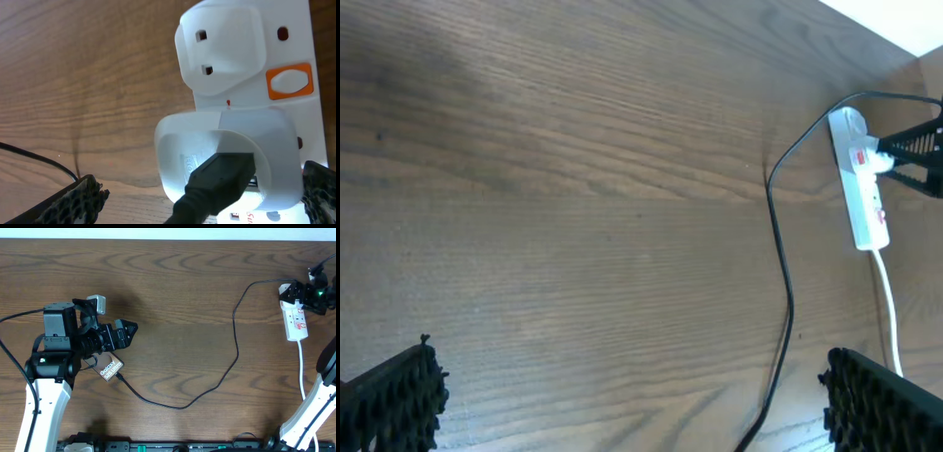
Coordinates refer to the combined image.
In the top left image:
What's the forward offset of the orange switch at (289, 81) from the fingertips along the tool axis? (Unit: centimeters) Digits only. 2.4
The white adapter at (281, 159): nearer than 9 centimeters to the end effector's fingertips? Yes
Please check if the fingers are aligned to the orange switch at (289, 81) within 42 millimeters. No
